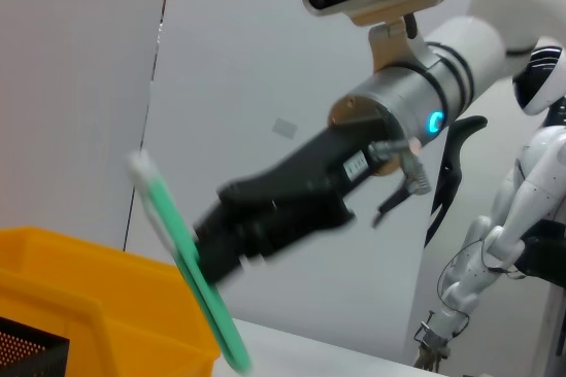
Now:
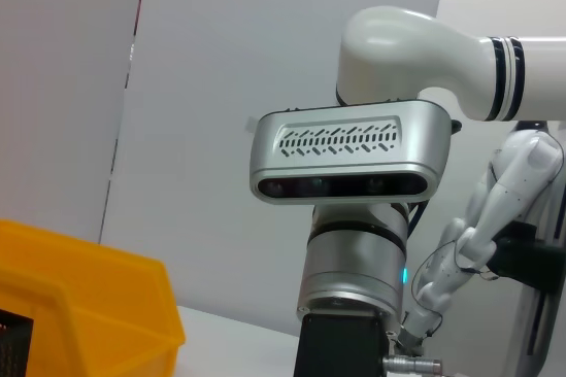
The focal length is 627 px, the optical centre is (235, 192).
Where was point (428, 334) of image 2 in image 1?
[454, 334]
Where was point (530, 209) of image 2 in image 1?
[559, 208]
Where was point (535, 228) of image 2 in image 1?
[564, 226]
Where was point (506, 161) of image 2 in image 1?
[535, 158]
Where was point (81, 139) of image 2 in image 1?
[107, 143]
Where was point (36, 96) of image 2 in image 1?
[62, 100]
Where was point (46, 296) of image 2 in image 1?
[81, 312]
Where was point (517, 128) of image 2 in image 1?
[544, 124]
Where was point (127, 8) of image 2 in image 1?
[151, 8]
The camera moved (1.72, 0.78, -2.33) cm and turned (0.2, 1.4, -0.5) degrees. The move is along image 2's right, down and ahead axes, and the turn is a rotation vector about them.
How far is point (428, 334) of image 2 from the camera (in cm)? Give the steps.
In image 1: (454, 334)
Lens distortion: small
Corrected for the turn = (454, 334) rotated by (-0.2, -1.4, 0.5) degrees = (436, 337)
Shift in x = 436 − 428 = 8 px, too small to triangulate
Depth ≈ 206.6 cm
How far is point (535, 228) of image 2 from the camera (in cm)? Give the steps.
In image 1: (564, 226)
Lens distortion: small
Corrected for the turn = (564, 226) rotated by (-0.2, -1.4, 0.5) degrees = (544, 231)
Shift in x = 544 − 535 = 9 px, too small to triangulate
Depth ≈ 202.1 cm
